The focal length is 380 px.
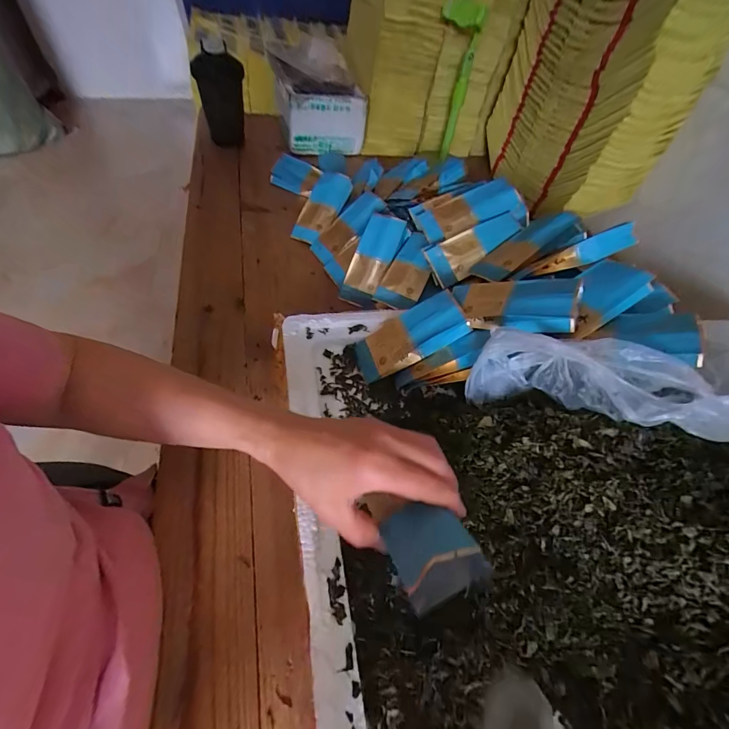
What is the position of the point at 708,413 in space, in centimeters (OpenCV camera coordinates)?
(24.5, 3.5, 27.2)

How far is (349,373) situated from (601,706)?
0.330 m

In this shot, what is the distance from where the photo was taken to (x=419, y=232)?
1.755 feet

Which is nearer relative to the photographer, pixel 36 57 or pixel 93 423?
pixel 93 423

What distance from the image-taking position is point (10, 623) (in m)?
0.178

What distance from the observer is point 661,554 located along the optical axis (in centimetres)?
25.1

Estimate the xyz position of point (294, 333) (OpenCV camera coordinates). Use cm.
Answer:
(-7.8, -3.4, 42.4)

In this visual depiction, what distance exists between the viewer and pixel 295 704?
10.64 inches

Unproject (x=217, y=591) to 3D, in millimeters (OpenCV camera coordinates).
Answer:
(-120, 184, 309)

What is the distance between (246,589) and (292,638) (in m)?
0.052

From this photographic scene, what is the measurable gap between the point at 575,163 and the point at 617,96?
0.345 ft

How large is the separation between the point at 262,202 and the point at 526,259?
0.471m

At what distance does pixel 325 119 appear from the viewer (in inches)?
27.74

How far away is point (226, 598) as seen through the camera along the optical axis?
0.307 metres

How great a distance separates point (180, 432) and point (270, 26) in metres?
1.719

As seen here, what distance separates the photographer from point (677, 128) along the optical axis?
1.853ft

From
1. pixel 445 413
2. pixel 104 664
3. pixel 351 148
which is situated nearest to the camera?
pixel 104 664

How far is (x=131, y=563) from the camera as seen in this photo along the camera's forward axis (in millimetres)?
284

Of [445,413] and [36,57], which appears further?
[36,57]

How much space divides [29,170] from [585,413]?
2.214 m

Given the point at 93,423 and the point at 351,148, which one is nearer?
the point at 93,423

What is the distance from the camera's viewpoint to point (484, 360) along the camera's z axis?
1.182ft

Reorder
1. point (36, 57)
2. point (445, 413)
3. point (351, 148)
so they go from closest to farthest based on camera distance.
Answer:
1. point (445, 413)
2. point (351, 148)
3. point (36, 57)
